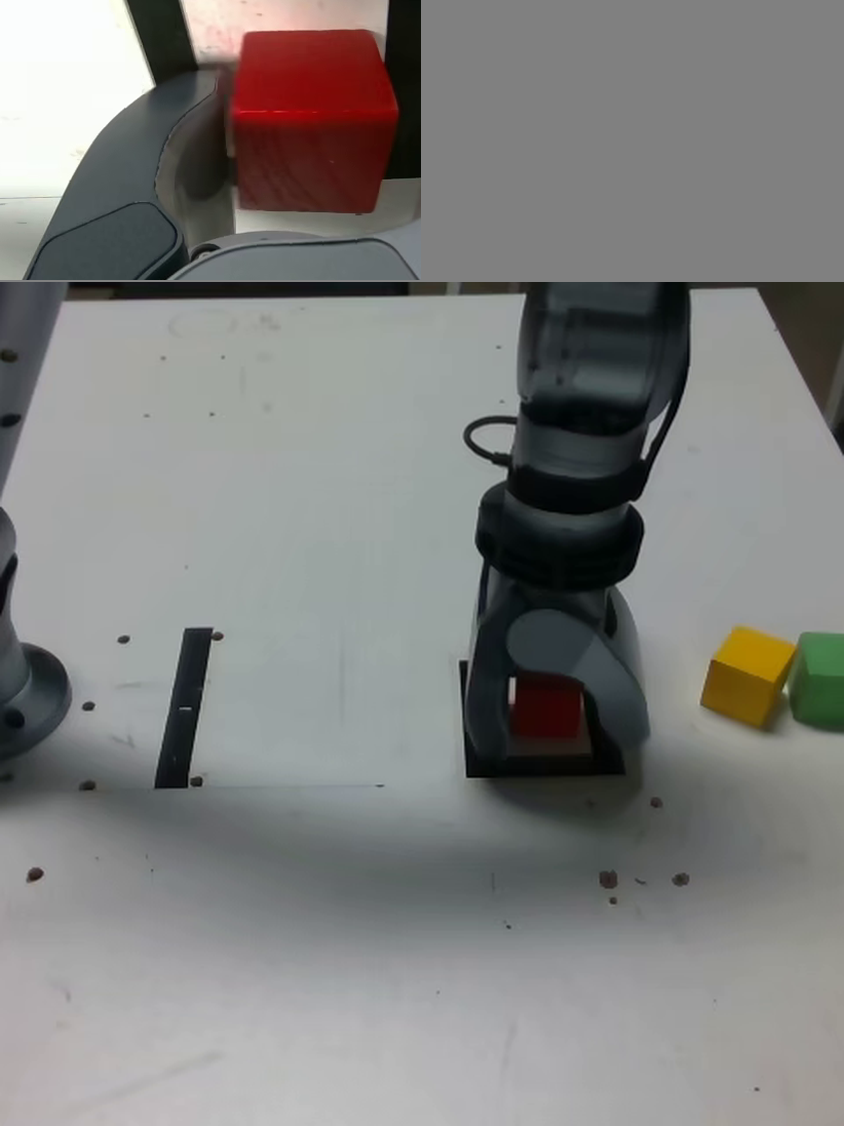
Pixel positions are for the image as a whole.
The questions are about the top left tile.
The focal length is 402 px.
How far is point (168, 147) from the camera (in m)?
0.088
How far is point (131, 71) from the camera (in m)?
0.144
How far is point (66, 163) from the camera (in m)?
0.180
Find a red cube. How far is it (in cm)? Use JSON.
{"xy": [311, 116], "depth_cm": 9.6}
